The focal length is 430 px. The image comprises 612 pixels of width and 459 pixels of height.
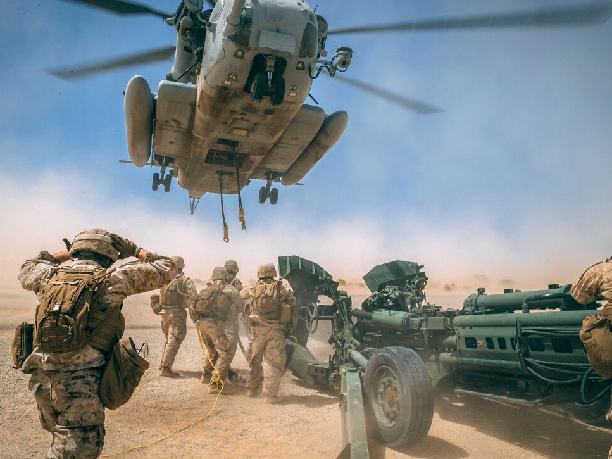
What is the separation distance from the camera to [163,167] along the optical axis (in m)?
9.51

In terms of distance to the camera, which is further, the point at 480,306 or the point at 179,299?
the point at 179,299

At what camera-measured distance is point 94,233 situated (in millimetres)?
3283

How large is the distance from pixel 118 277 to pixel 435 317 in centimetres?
359

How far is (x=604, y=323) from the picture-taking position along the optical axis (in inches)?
124

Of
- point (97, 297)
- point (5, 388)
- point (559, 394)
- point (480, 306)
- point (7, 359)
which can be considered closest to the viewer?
point (97, 297)

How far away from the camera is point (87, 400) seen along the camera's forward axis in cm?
281

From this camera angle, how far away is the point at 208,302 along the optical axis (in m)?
7.33

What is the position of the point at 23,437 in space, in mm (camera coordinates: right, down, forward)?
(-2985, 2195, 4459)

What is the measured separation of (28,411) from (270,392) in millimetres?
3147

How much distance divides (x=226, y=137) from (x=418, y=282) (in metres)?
4.30

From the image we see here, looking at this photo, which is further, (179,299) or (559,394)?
(179,299)

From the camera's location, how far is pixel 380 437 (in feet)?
14.6

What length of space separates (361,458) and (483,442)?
1.83 metres

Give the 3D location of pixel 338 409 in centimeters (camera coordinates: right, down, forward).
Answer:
(45, 248, 591)

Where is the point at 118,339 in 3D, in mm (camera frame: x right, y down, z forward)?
(-1363, 795, 3088)

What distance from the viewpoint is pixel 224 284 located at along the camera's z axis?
7.75 metres

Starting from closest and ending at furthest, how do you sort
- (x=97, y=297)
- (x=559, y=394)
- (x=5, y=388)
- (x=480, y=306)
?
(x=97, y=297)
(x=559, y=394)
(x=480, y=306)
(x=5, y=388)

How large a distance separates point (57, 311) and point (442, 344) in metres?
4.17

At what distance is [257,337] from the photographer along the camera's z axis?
267 inches

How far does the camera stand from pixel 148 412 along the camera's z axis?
5633 mm

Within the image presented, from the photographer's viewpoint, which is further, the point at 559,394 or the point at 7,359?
the point at 7,359

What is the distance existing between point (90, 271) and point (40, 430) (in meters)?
2.90
